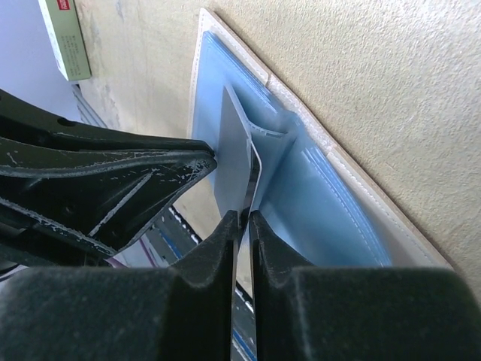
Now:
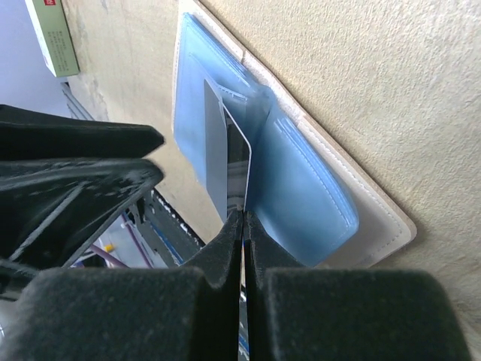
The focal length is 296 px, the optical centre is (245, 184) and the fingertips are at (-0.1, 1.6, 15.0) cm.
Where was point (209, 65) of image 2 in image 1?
[232, 86]
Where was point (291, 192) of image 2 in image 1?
[315, 223]
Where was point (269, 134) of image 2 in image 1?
[295, 162]
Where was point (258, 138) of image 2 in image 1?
[281, 164]
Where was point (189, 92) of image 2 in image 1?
[205, 108]
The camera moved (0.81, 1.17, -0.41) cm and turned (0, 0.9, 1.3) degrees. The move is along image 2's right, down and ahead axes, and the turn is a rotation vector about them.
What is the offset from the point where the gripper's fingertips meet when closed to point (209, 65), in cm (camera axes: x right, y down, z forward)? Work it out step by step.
Match in image 1: (232, 86)
Lens distortion: small
Corrected for the turn = (232, 86) rotated by (0, -0.9, -1.3) degrees = (225, 86)
Disparity in y = 86 − 65 = 21 px
Pixels from centre = 86 − 184 = -98 px
Depth = (focal length × move down − pixels from centre × move ahead) / disparity = (296 × 1.17 − (-98) × (-0.41)) / 21 = (346.32 − 40.18) / 21 = 306.14 / 21 = 14.6 cm
Right of the camera = (x − centre x) × depth / focal length = (209 − 245) × 14.6 / 296 = -1.8 cm
Down from the camera = (y − centre y) × depth / focal length = (65 − 184) × 14.6 / 296 = -5.9 cm
From the fingertips = (right, down, depth) − fingertips = (-1.8, -5.9, 14.6) − (-0.1, 1.6, 15.0) = (-1.7, -7.5, -0.4) cm
Between the fingers? no
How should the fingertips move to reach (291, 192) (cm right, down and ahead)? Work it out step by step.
Match in image 1: (315, 223)
Lens distortion: small
Corrected for the turn = (315, 223) rotated by (0, -0.9, -1.3) degrees = (311, 221)
Disparity in y = 221 − 192 = 29 px
Pixels from centre = 221 − 184 = 37 px
Depth = (focal length × move down − pixels from centre × move ahead) / disparity = (296 × 1.17 − 37 × (-0.41)) / 29 = (346.32 − (-15.17)) / 29 = 361.49 / 29 = 12.5 cm
Right of the camera = (x − centre x) × depth / focal length = (291 − 245) × 12.5 / 296 = 1.9 cm
Down from the camera = (y − centre y) × depth / focal length = (192 − 184) × 12.5 / 296 = 0.3 cm
From the fingertips = (right, down, depth) − fingertips = (1.9, 0.3, 12.5) − (-0.1, 1.6, 15.0) = (2.0, -1.3, -2.5) cm
Between the fingers? no
